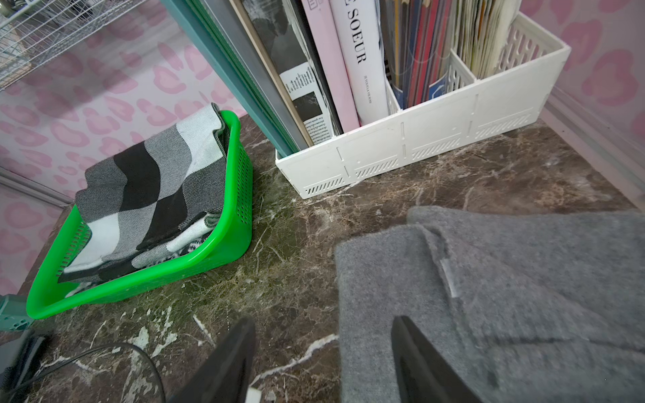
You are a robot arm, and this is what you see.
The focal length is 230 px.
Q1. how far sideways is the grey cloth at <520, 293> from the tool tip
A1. Maybe 0.153 m right.

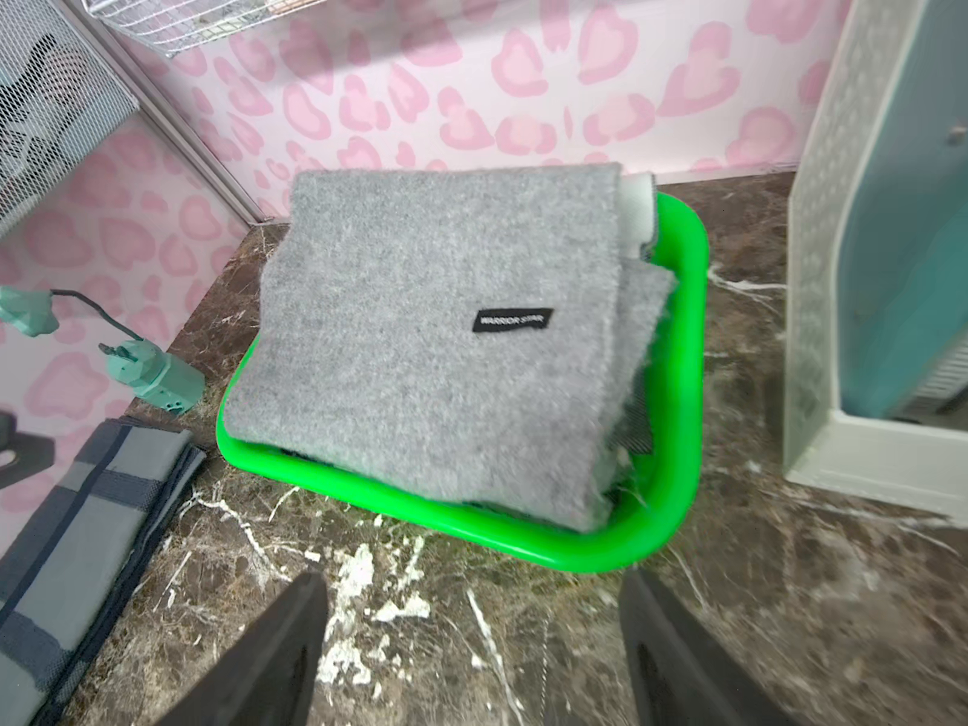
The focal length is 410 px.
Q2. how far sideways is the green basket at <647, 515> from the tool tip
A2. Maybe 0.090 m right.

